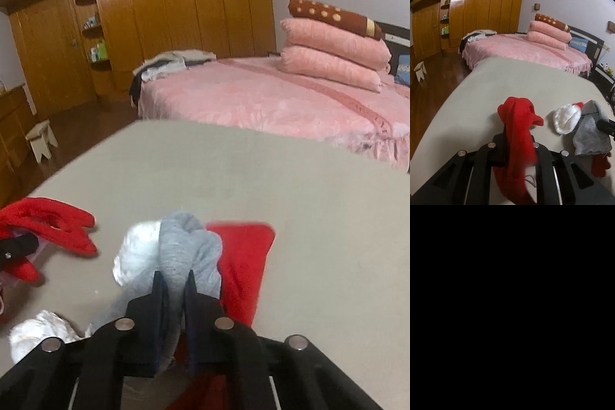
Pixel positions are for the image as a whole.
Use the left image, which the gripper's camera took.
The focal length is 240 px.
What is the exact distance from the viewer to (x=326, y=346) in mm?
135

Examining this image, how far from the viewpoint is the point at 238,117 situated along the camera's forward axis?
0.599 metres

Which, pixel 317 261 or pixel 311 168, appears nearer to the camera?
pixel 317 261

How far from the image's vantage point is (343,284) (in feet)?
0.567

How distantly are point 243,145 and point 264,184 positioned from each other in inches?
4.14

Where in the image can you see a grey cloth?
[189,251]

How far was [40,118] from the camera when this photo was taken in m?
2.871

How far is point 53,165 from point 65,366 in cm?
194.3

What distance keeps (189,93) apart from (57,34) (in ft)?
10.255

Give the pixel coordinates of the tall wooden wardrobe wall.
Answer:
[173,9]

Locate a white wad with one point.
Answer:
[138, 251]

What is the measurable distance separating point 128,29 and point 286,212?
120.90 inches

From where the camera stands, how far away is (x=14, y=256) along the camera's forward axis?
0.145 metres

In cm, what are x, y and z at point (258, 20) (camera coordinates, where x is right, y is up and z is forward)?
(85.8, 261.2, 261.0)

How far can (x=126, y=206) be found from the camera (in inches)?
10.64

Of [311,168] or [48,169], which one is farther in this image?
[48,169]

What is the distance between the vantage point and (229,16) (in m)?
2.495

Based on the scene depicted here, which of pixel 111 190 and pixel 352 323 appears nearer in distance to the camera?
pixel 352 323

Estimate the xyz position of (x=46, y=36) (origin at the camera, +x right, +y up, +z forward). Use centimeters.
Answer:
(-208.4, 243.9, 220.0)

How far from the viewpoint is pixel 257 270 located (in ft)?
0.578
